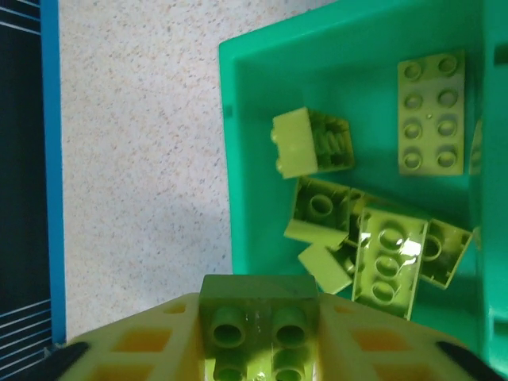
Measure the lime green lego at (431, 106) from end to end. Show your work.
Actual size ≈ 6.3 cm
Endpoints: (431, 55), (431, 175)
Size in the image = 175 − 55 = 120 px
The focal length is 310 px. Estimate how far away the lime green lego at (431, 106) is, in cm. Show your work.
Depth = focal length × actual size / size in the image = 310 × 6.3 / 120 = 16.3 cm
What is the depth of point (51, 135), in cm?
45.6
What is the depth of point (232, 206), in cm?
16.4
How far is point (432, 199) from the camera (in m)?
0.177
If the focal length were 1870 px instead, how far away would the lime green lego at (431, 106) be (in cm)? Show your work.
Depth = focal length × actual size / size in the image = 1870 × 6.3 / 120 = 98.2 cm
